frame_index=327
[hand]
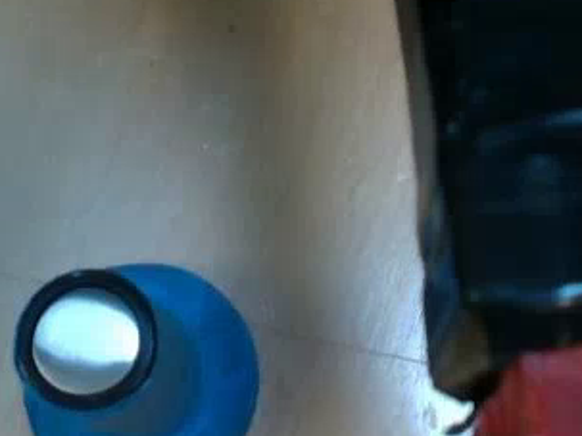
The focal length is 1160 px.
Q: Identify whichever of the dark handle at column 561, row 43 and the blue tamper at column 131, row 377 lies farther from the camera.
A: The blue tamper.
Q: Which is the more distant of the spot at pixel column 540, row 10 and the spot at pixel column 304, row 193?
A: The spot at pixel column 304, row 193.
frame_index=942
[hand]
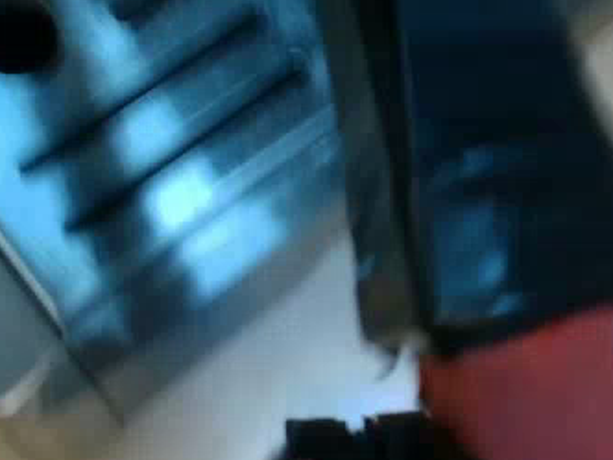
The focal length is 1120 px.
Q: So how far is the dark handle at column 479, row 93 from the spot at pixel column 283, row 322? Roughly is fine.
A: 20 centimeters.
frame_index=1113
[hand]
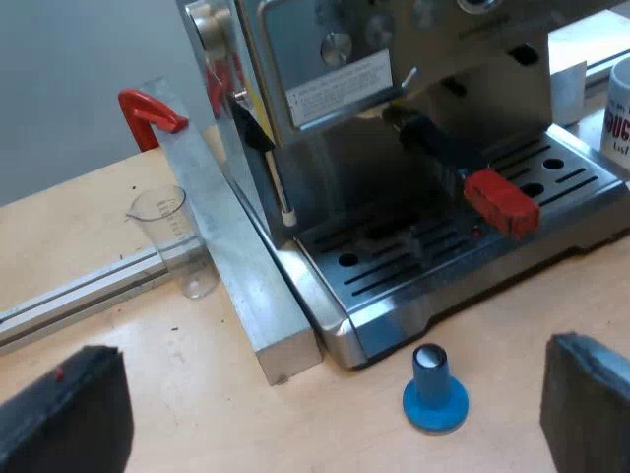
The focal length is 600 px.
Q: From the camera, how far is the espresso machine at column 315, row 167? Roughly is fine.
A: 54 centimeters.
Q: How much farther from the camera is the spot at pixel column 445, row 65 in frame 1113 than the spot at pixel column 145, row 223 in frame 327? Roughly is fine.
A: 12 centimeters.
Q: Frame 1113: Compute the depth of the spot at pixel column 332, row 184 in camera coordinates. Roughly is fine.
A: 56 centimeters.
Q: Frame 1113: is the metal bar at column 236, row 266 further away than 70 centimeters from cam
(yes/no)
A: No.
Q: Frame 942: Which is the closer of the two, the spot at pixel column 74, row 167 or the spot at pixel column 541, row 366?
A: The spot at pixel column 541, row 366.
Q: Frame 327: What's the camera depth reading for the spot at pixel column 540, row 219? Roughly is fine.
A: 8 centimeters.
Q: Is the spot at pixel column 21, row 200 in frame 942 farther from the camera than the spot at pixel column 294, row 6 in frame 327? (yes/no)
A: No.
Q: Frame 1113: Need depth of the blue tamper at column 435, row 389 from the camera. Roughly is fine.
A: 44 centimeters.
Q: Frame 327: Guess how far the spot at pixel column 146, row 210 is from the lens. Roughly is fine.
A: 27 centimeters.
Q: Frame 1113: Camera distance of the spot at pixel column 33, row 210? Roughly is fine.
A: 80 centimeters.
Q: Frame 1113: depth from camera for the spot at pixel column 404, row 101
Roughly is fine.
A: 43 centimeters.
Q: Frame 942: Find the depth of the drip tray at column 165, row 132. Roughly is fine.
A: 25 centimeters.
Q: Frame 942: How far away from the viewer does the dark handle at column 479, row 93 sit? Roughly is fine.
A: 11 centimeters.
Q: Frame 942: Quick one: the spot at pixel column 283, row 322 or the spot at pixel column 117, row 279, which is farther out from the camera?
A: The spot at pixel column 283, row 322.
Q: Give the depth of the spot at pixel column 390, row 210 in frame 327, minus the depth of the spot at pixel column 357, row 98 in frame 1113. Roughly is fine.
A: -11 centimeters.
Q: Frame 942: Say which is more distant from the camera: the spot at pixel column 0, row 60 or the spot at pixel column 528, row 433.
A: The spot at pixel column 0, row 60.
